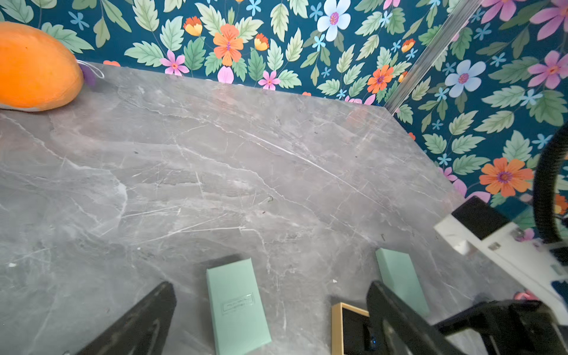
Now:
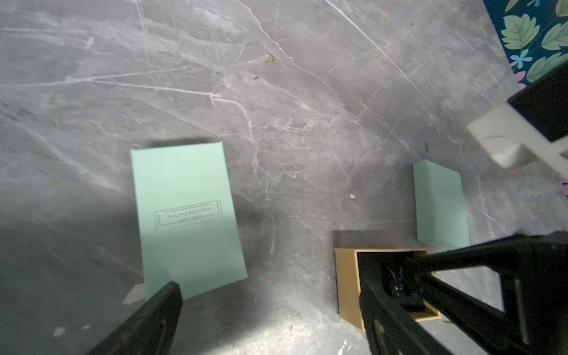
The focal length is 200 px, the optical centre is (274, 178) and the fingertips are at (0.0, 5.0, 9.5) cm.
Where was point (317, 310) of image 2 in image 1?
out of view
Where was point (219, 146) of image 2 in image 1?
[249, 261]
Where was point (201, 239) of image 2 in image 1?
[245, 318]
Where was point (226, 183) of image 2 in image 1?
[255, 282]
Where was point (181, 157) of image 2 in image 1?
[231, 270]
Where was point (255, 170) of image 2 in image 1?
[268, 271]
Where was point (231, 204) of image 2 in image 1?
[259, 295]
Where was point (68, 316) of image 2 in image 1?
out of view
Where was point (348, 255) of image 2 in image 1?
[336, 312]
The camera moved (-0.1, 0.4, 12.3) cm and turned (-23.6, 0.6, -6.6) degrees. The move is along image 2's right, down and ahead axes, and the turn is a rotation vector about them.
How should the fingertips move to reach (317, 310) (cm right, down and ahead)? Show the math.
Same point in image 1: out of view, so can't triangulate
Estimated depth ≈ 14.9 cm
Right of the camera ≈ 3.2 cm
Down from the camera ≈ 9.2 cm
From the fingertips = (right, down, depth) − fingertips = (3.2, 9.2, 14.9) − (0.0, 5.0, 9.5) = (3.2, 4.2, 5.4) cm
Between the fingers? no
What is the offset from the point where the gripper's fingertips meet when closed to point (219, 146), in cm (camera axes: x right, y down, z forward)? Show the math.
Same point in image 1: (249, 261)
Lens distortion: small
Corrected for the turn = (249, 261) rotated by (23.6, -0.6, 6.6) degrees = (245, 171)
Parallax in x = 245 − 219 = 26 px
Pixels from centre = 245 − 274 = -29 px
Depth = (focal length × move right − pixels from centre × move ahead) / parallax = (200 × (-0.1) − (-29) × 12.3) / 26 = (-20 − (-356.7)) / 26 = 336.7 / 26 = 12.9 cm
Right of the camera ≈ -3.6 cm
Down from the camera ≈ -1.9 cm
From the fingertips = (right, down, depth) − fingertips = (-3.6, -1.9, 12.9) − (0.0, 5.0, 9.5) = (-3.6, -6.9, 3.4) cm
Between the fingers? no
